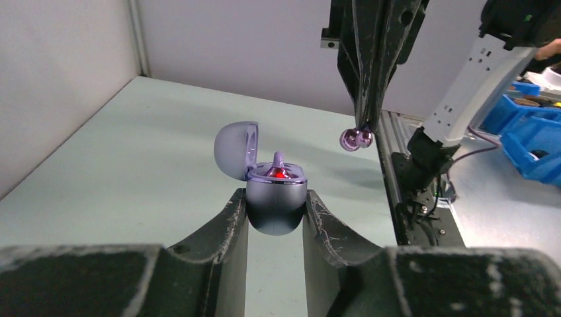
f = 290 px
How wide must the gripper open to fit around the held earbud at (355, 138)? -> around 0.6in
Guess how far the purple charging case at (276, 193) is from the lens. -> around 4.6in
